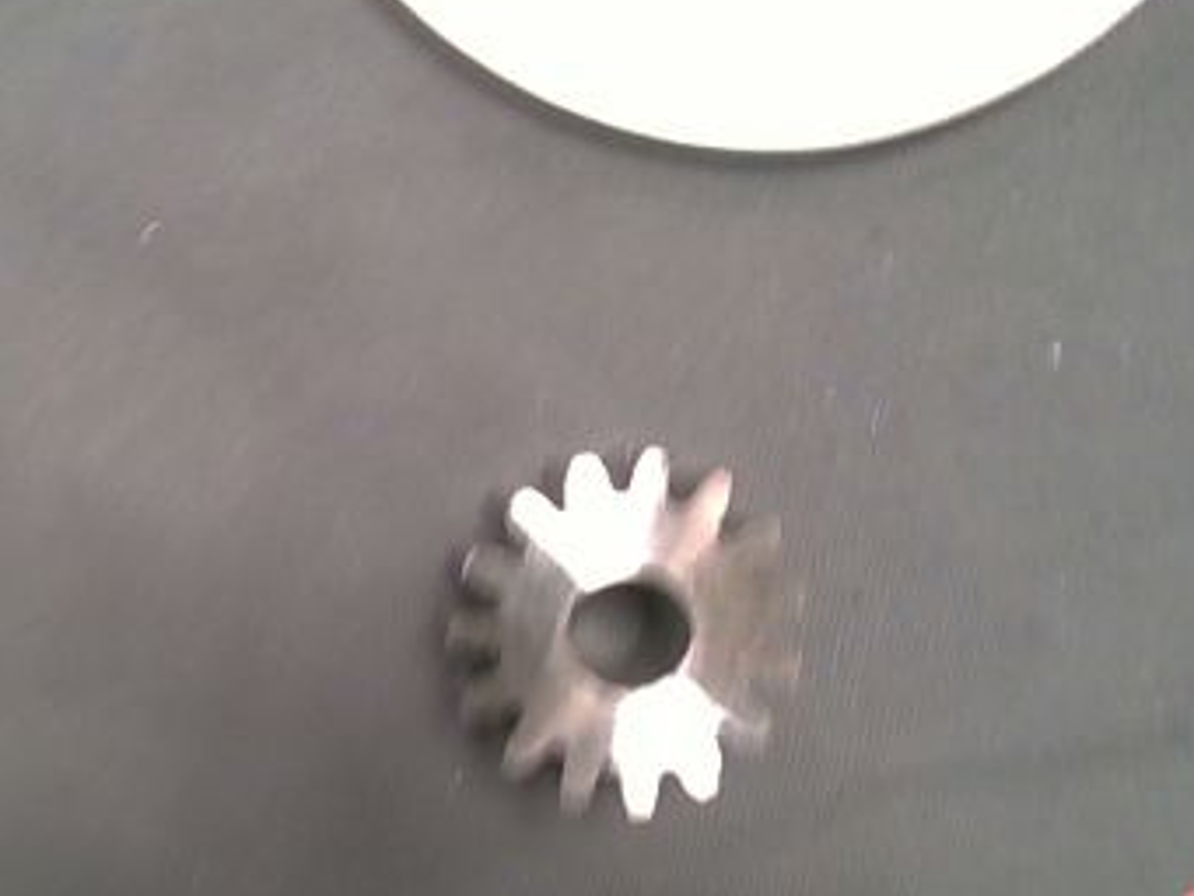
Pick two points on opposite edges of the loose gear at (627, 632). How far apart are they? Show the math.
Actual size ≈ 4.1 cm
Edge pixels: (514, 774), (726, 509)
Size in pixels = √((726 − 514)² + (774 − 509)²) = 339 px
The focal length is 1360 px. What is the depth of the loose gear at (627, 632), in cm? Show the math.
Distance = focal length × actual size / size in pixels = 1360 × 4.1 / 339 = 16.4 cm
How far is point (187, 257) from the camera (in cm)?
17.7
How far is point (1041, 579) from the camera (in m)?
0.185
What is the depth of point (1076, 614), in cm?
18.6
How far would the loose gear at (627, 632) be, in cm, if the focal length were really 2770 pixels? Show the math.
Distance = focal length × actual size / size in pixels = 2770 × 4.1 / 339 = 33.5 cm
